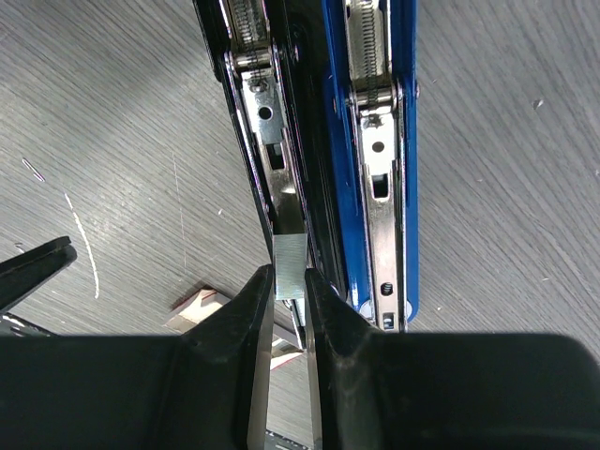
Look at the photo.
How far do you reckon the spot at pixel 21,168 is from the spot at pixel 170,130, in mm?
76

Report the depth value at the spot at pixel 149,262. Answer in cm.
20.2

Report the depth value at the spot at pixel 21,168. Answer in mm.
165

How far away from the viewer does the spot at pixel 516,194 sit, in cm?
16.0

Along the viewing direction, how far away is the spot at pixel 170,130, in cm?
14.9

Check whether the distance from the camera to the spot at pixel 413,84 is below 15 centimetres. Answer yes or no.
yes

